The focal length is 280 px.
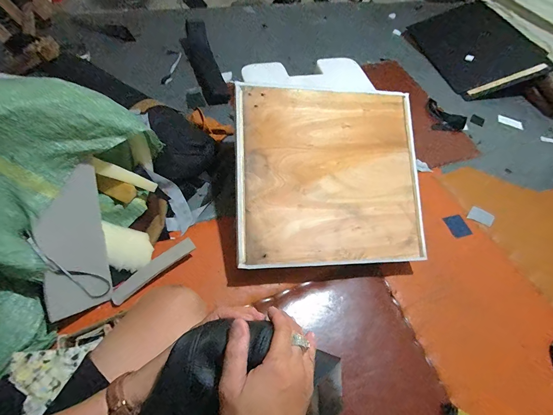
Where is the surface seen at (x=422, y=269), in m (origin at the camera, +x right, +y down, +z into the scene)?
(0.475, 0.200, 0.916)

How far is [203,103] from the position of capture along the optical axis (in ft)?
3.97

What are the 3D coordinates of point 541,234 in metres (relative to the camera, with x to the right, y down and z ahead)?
(0.932, 0.094, 0.991)

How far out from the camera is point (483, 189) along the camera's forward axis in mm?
1091

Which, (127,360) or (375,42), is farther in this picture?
(375,42)

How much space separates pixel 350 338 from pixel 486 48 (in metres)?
1.77

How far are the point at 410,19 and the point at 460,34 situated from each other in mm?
314

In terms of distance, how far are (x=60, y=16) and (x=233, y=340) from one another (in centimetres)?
208.3

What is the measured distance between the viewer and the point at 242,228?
740 millimetres

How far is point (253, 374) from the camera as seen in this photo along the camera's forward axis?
0.941ft

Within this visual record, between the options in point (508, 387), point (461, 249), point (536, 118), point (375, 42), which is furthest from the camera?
point (375, 42)

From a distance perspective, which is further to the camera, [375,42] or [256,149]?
[375,42]

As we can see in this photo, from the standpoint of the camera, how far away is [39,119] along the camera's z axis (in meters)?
0.55

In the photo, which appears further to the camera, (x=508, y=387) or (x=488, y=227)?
(x=488, y=227)

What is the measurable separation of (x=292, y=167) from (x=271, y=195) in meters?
0.10

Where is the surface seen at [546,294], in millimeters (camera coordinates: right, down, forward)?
(850, 273, 886)

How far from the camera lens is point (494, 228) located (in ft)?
3.30

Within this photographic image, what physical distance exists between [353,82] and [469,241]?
76.0 cm

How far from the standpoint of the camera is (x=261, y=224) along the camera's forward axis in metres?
0.75

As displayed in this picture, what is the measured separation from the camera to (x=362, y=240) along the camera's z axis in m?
0.79

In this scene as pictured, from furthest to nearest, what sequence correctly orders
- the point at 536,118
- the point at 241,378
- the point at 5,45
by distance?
the point at 536,118
the point at 5,45
the point at 241,378

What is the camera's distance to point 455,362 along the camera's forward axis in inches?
30.51

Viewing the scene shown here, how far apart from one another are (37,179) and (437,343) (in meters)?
1.07
